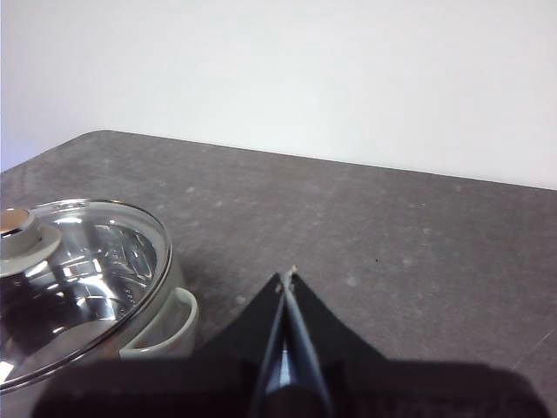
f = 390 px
the surface at (112,246) → the surface at (364,246) length (centimeters) = 33.5
sensor-to-surface at (364,246) distance (centimeters) = 57.1
true distance the surface at (433,232) to the surface at (243,30) (centimeters) = 51.4
the surface at (197,329) depth from viewpoint (centimeters) = 45.5
the surface at (32,121) camera range (centimeters) = 109.7
